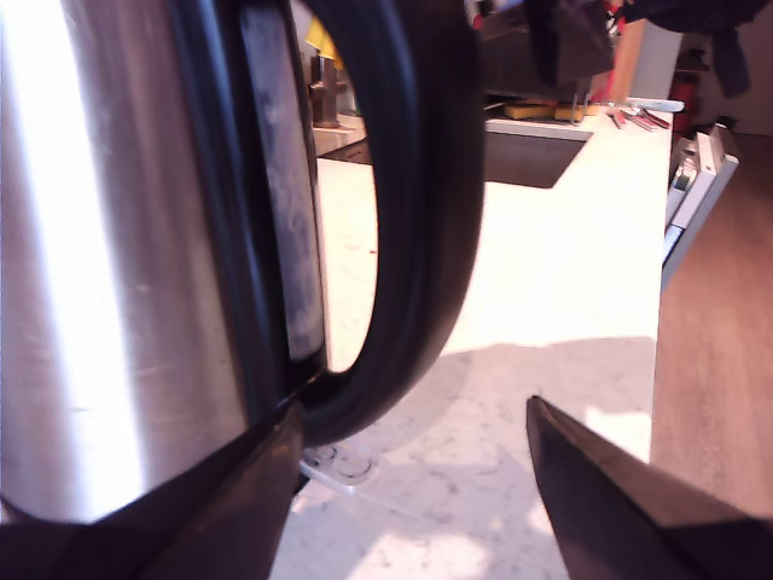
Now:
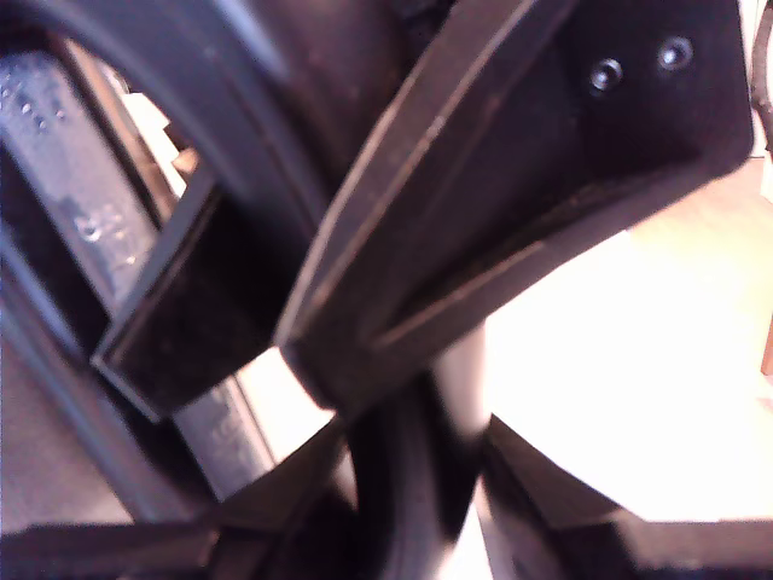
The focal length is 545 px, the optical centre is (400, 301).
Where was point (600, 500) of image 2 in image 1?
on the gripper
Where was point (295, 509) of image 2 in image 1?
on the gripper
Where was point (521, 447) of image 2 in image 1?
on the gripper
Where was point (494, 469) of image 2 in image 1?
on the gripper
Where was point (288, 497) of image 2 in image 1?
on the gripper
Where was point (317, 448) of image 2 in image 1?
on the gripper
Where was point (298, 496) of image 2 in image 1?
on the gripper
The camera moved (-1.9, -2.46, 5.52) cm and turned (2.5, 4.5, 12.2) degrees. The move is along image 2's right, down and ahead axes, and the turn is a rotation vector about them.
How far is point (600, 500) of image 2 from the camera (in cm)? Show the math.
In image 1: it moves with the camera, so can't triangulate
Estimated depth ≈ 8.5 cm
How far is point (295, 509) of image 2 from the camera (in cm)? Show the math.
In image 1: it moves with the camera, so can't triangulate
Estimated depth ≈ 8.3 cm
